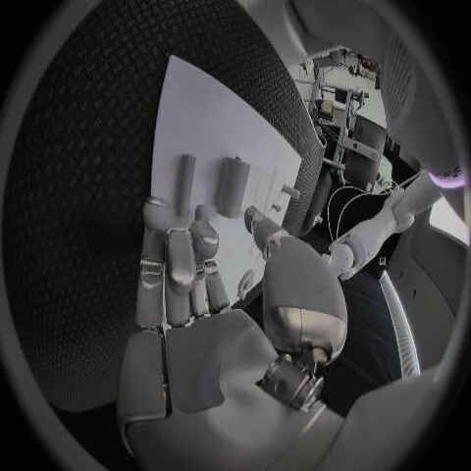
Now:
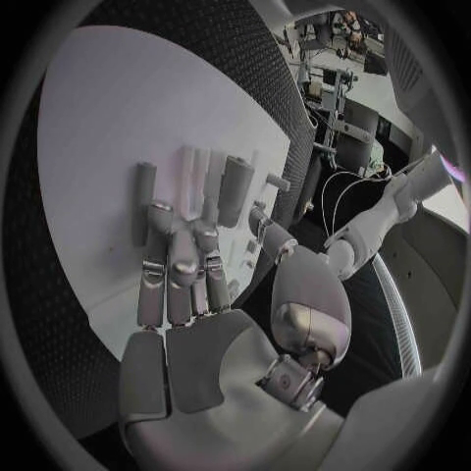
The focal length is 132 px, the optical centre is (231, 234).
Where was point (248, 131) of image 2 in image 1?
[272, 152]
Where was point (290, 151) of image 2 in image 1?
[301, 165]
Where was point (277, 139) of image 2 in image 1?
[291, 158]
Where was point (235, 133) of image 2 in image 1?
[264, 154]
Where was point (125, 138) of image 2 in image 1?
[206, 148]
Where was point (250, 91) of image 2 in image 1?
[275, 124]
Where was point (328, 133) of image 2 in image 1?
[337, 150]
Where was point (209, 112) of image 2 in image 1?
[250, 139]
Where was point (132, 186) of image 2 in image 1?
[206, 178]
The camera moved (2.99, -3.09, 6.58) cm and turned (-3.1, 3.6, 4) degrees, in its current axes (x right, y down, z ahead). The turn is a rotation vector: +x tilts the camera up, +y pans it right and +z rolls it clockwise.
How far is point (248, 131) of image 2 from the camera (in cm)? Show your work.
Match in image 1: (272, 152)
Lens distortion: too large to triangulate
Depth by eye ~ 15.3 cm
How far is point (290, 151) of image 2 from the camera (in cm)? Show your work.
Match in image 1: (301, 165)
Lens distortion: too large to triangulate
Depth by eye ~ 30.5 cm
